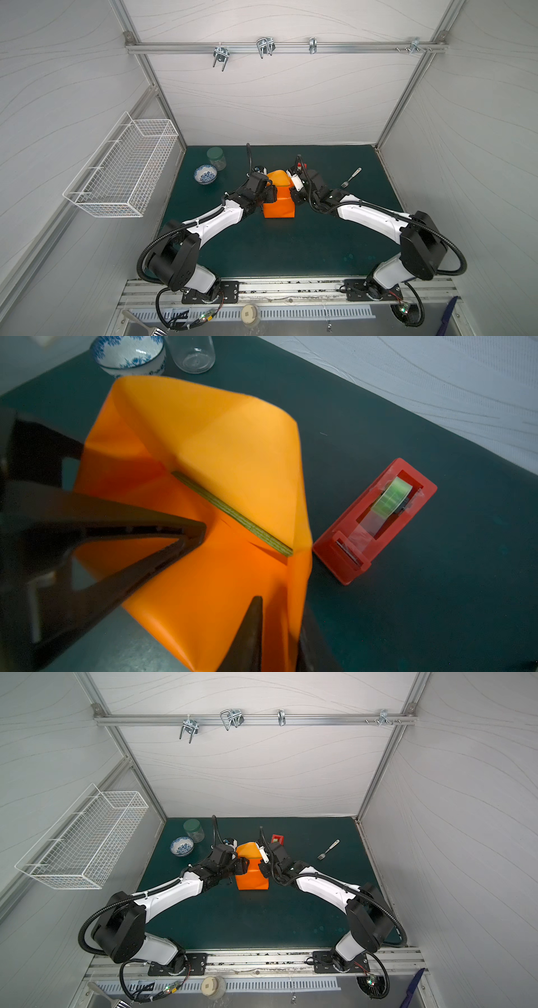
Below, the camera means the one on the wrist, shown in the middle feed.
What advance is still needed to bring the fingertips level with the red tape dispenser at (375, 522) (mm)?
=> 113 millimeters
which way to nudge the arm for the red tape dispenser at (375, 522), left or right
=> right
